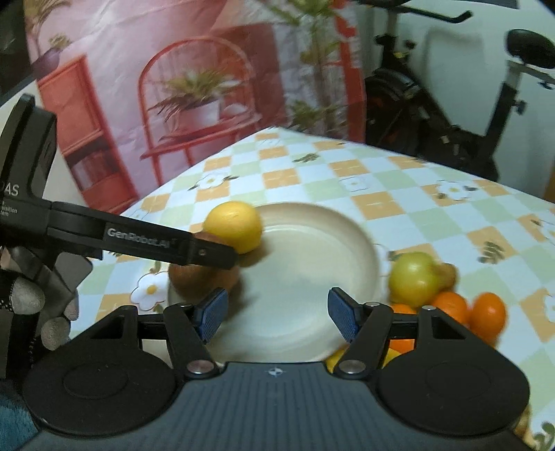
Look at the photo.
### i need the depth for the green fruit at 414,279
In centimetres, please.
17.7 cm

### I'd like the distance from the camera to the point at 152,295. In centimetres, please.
25.4 cm

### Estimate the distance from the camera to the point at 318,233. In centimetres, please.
27.6 cm

